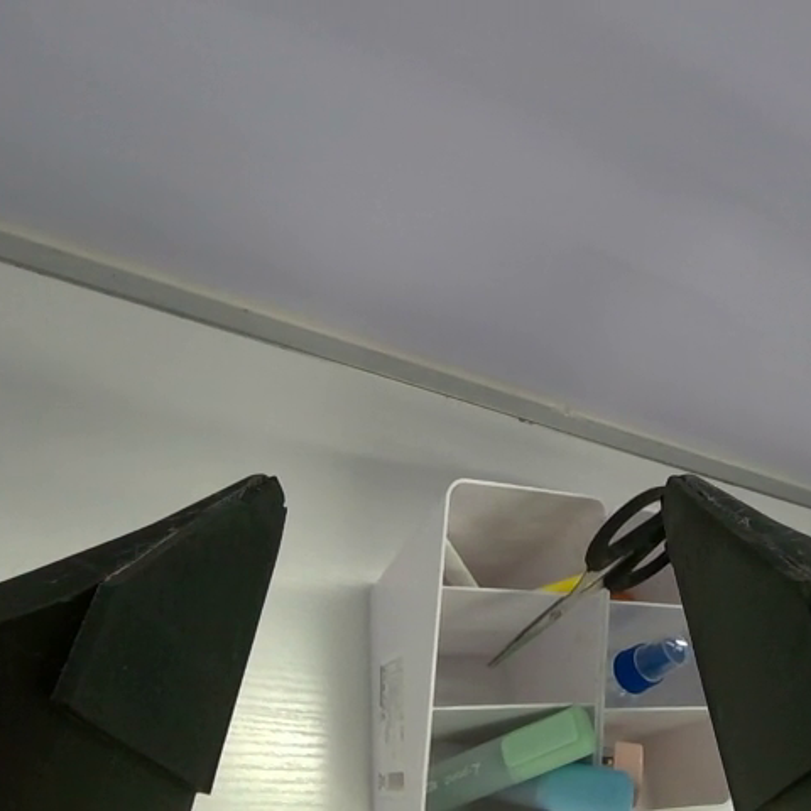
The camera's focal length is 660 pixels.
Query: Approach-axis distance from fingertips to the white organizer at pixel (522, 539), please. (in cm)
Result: 10.5 centimetres
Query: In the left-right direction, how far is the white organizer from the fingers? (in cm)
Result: 2.2 centimetres right
